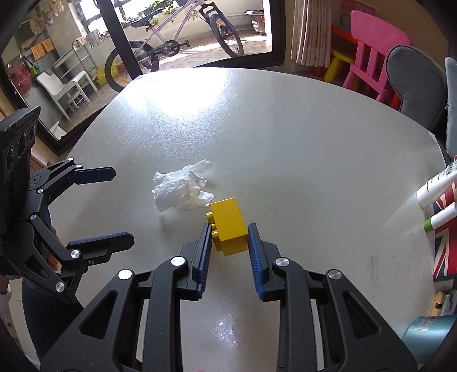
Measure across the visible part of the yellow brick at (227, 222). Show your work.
True size ≈ 3.9 cm
Opposite edges: (221, 200), (235, 253)
Size in the image = √((235 − 221)² + (253 − 200)²) = 55 px
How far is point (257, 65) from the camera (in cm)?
113.1
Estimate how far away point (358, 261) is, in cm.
13.5
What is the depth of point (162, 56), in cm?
107.3
